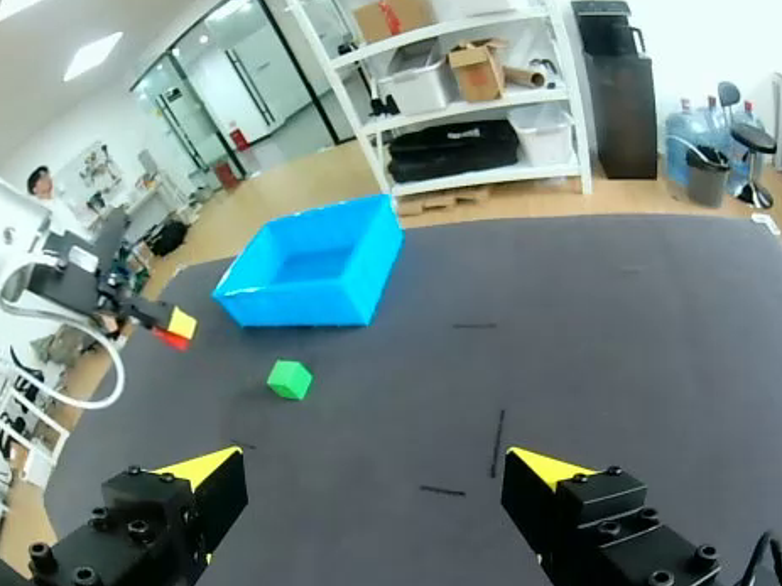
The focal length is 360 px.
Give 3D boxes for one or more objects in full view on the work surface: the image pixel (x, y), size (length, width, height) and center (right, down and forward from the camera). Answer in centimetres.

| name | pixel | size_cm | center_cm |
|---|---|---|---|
| green cube | [293, 380] | [3.7, 3.6, 2.7] | [-10.4, 9.3, 36.0] |

